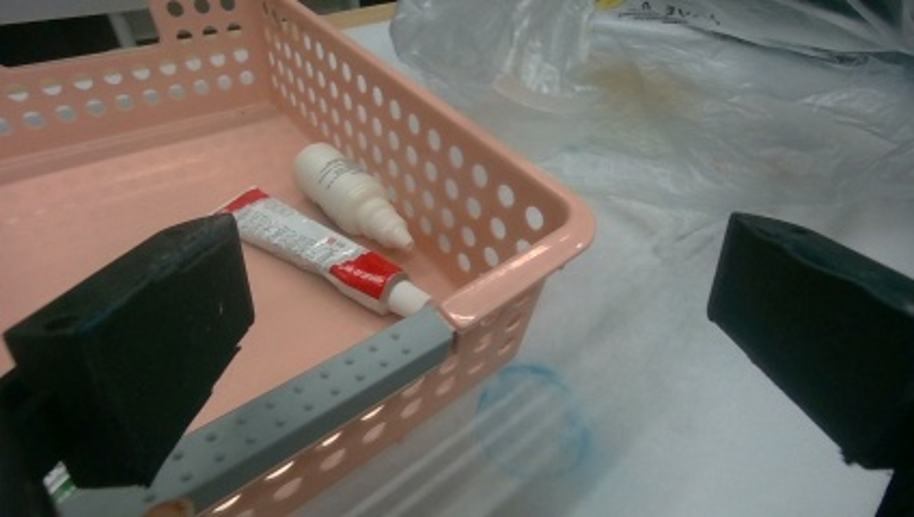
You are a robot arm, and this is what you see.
* **the small white bottle_width:** 2.9 cm
* **spatial distance the small white bottle located at (x=335, y=182) to the pink perforated basket located at (x=143, y=130):** 15.6 cm
